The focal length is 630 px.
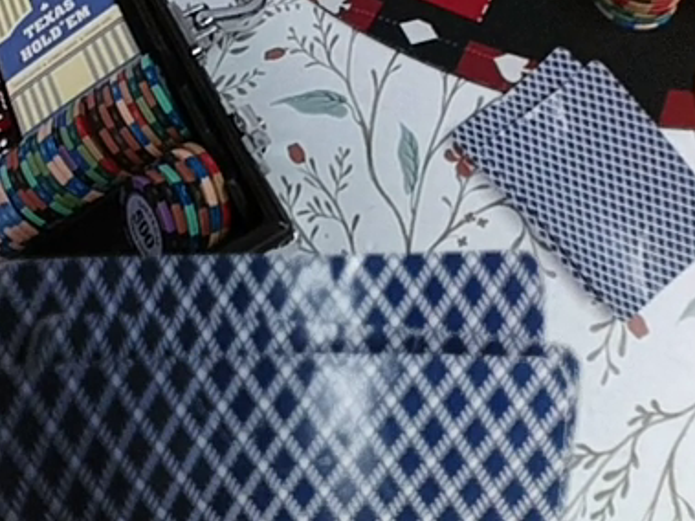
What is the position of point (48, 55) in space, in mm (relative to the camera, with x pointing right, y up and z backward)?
(-135, 91, -249)

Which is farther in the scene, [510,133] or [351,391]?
[510,133]

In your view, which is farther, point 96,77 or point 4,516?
point 96,77

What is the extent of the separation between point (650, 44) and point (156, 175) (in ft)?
0.674

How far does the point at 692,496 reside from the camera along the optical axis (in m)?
0.195

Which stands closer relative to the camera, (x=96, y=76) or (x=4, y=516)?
(x=4, y=516)

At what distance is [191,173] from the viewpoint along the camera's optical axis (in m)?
0.212

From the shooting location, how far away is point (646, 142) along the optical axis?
0.217m

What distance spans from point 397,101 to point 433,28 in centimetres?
3.7

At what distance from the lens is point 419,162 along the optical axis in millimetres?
239

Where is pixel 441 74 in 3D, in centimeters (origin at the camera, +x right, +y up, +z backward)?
(3.8, 7.5, -24.5)

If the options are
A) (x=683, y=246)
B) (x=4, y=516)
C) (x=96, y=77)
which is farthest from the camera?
(x=96, y=77)

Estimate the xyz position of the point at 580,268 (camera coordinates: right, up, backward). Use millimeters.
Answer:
(83, -3, -213)

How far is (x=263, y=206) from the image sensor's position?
210mm

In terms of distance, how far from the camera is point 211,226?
0.703 ft

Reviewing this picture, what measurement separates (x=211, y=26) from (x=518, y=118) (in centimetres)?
13.0

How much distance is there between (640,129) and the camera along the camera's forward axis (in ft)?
0.713

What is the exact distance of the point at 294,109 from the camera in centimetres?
25.2

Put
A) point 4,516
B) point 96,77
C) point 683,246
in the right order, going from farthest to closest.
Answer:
point 96,77
point 683,246
point 4,516

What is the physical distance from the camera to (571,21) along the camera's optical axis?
23.9 cm

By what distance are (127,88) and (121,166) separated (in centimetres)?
3.0

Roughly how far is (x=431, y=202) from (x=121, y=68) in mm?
140

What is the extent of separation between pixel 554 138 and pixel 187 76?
0.142 m
